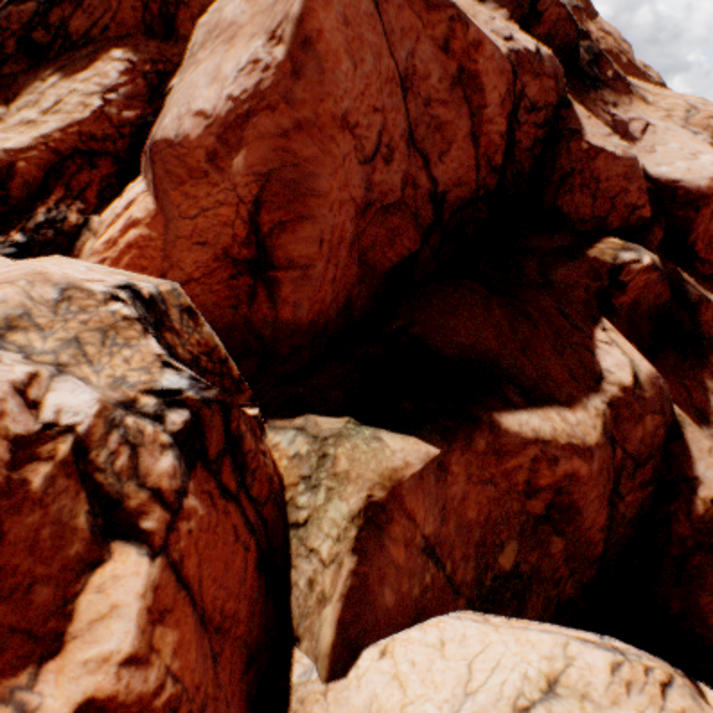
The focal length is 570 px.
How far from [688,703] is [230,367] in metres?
9.81

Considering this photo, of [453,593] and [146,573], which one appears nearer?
[146,573]

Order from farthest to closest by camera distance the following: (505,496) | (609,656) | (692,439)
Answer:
(692,439) > (505,496) > (609,656)

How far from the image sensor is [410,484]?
38.0 ft

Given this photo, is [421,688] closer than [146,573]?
No

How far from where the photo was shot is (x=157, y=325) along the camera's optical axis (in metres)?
10.9

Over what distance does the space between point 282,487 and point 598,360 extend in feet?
39.2

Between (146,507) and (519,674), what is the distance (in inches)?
219

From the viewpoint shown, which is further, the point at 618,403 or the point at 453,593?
the point at 618,403

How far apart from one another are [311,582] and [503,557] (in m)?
6.12

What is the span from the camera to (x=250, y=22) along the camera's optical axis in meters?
16.1

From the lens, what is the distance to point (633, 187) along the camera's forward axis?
24.4 m

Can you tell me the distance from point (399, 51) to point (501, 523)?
49.6ft

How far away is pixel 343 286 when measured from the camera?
1770cm

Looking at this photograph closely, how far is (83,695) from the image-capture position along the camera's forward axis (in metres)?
6.24

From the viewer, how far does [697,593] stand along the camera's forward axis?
18.3 metres

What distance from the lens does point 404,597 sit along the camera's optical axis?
36.1 ft

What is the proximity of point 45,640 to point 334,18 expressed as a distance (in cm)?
1508

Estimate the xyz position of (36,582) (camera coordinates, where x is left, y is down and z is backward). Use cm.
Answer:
(318, 226, -648)

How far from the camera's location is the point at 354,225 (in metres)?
17.8

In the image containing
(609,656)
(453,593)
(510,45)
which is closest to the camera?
(609,656)

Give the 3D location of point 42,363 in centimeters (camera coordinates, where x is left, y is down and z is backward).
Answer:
(415, 6, -836)

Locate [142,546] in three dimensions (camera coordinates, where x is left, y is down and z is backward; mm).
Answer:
(2477, 2227, -7404)
